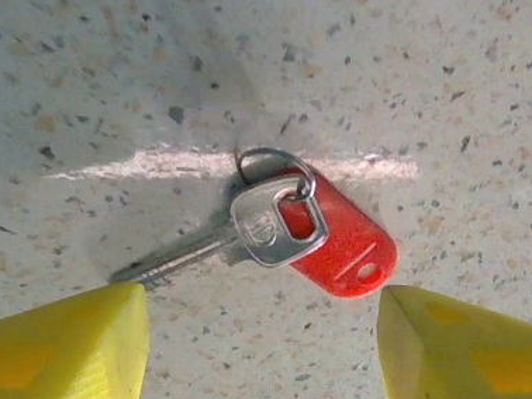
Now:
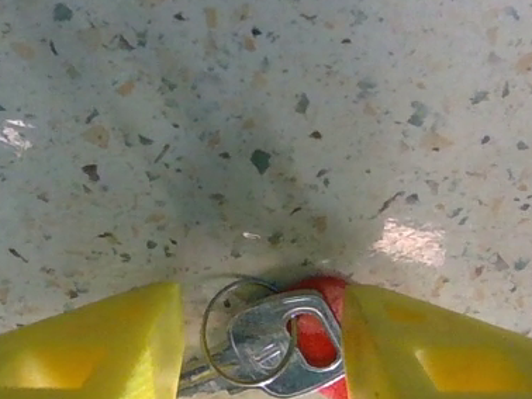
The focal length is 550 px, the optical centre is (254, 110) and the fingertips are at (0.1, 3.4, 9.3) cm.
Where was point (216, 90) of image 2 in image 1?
[128, 69]
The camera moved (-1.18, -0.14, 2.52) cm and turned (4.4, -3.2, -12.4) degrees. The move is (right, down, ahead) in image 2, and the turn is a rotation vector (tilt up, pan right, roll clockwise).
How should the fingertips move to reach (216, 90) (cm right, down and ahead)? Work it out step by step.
Same point in image 1: (128, 69)
Lens distortion: small
With the camera's turn undone = (128, 69) rotated by (-4.4, 3.2, 12.4) degrees = (167, 89)
Shift in x = 167 - 216 = -49 px
Pixels from centre = 167 - 254 = -87 px
Depth = (focal length × move right - pixels from centre × move ahead) / shift = (550 × (-1.18) - (-87) × 2.52) / (-49) = (-649 - (-219.24)) / (-49) = -429.76 / (-49) = 8.8 cm
Right of the camera = (x - centre x) × depth / focal length = (216 - 254) × 8.8 / 550 = -0.6 cm
Down from the camera = (y - centre y) × depth / focal length = (90 - 110) × 8.8 / 550 = -0.3 cm
Offset = (right, down, depth) - fingertips = (-0.6, -0.3, 8.8) - (0.1, 3.4, 9.3) = (-0.7, -3.7, -0.5) cm
Between the fingers? no
